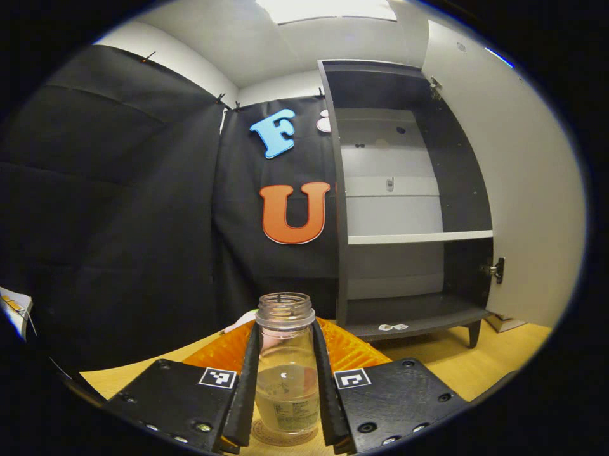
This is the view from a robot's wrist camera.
(1) In this picture, how far from the camera is the spot at pixel <383, 276>? A rough figure will do.
Solution: Maybe 60 cm.
(2) The spot at pixel <170, 262> and the spot at pixel <233, 189>: which one is nearer to the camera?
Solution: Closer: the spot at pixel <170, 262>
(3) Straight-line distance, the spot at pixel <172, 238> to the spot at pixel <402, 307>? A rough figure will do.
Solution: approx 89 cm
(4) I need to know which is nearer the camera, the spot at pixel <396, 128> or the spot at pixel <402, 307>.
Solution: Looks like the spot at pixel <402, 307>.
(5) The spot at pixel <172, 238>: more than 160 cm from the lens or not? Reply YES or NO.
Solution: NO
(6) In this picture, how far from the camera is the spot at pixel <181, 332>? A rough figure will do.
Solution: About 68 cm.
(7) Let me check the distance from the spot at pixel <396, 128> to the spot at pixel <181, 332>. A rough figure will do.
Solution: My estimate is 135 cm.
